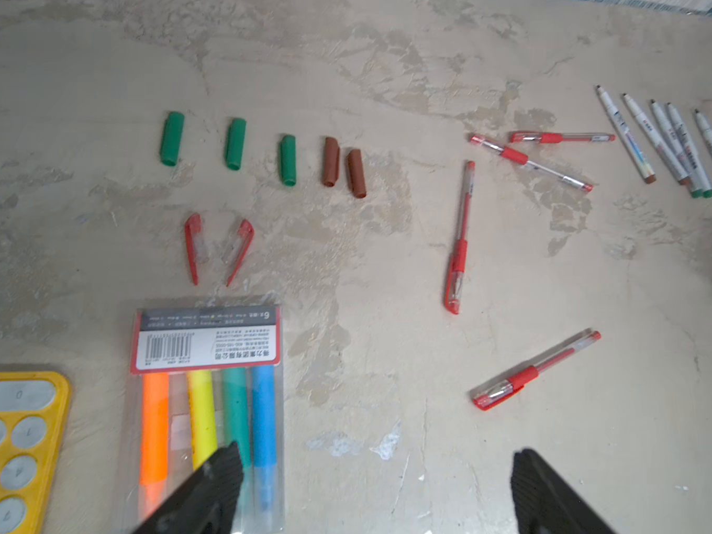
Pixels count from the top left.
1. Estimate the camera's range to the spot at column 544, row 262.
Approx. 33.3 cm
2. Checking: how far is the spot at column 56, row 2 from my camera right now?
Approx. 31.5 cm
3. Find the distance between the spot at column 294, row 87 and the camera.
Approx. 33.6 cm
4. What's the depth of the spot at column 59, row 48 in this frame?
Approx. 30.3 cm
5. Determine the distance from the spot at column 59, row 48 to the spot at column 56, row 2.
Approx. 4.6 cm
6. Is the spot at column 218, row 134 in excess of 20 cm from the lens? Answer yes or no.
Yes
